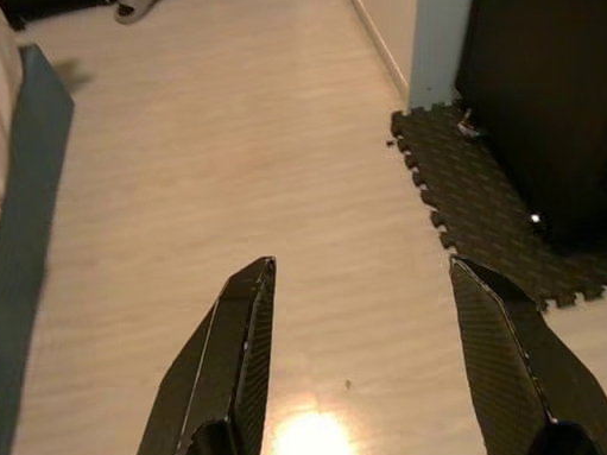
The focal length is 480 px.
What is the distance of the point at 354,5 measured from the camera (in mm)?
1475

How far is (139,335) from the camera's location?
935 mm

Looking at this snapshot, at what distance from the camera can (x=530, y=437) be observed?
0.233ft

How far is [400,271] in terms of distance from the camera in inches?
37.42

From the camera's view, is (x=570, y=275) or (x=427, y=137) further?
(x=427, y=137)

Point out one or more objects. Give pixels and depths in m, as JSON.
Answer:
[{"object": "black foam mat", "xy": [479, 204], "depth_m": 0.990}]

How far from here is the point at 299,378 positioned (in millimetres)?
862

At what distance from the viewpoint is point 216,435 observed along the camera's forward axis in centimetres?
7.0

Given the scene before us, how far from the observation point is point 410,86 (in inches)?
44.11

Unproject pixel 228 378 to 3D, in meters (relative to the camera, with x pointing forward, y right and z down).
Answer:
(0.076, -0.011, 0.023)

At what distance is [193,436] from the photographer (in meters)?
0.068

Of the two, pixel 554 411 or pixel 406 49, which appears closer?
pixel 554 411

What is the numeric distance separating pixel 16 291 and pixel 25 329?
0.242ft

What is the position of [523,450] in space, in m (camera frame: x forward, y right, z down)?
(0.073, 0.033, 0.033)

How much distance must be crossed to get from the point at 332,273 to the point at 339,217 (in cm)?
13.6

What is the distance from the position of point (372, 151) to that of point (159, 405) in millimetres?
1109

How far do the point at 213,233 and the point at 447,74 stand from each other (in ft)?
2.090
